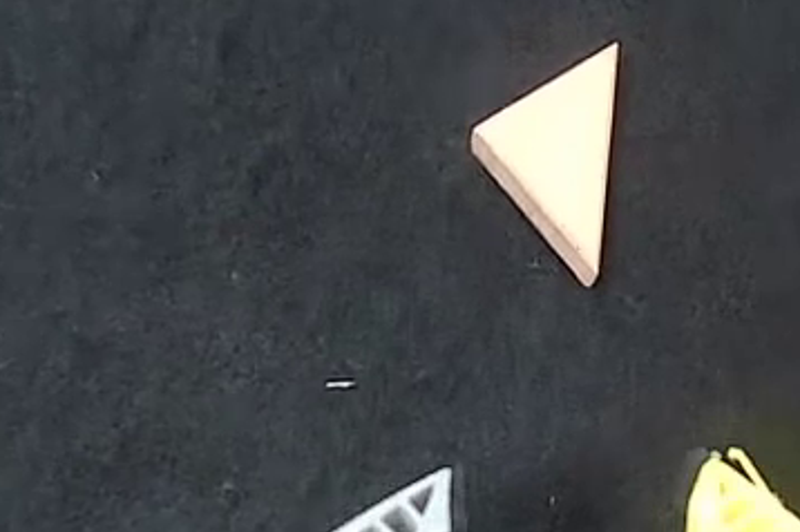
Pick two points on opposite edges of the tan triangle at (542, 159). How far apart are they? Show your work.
Real size ≈ 2.5 cm
Edge pixels: (473, 153), (609, 166)
Size in the image = √((609 − 473)² + (166 − 153)²) = 137 px
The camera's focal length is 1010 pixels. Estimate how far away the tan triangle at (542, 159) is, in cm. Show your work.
Depth = focal length × real size / size in the image = 1010 × 2.5 / 137 = 18.4 cm
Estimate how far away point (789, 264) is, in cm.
19.0
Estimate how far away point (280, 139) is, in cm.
18.4
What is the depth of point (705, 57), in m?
0.20
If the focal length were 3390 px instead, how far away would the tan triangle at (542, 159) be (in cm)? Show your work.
Depth = focal length × real size / size in the image = 3390 × 2.5 / 137 = 61.9 cm
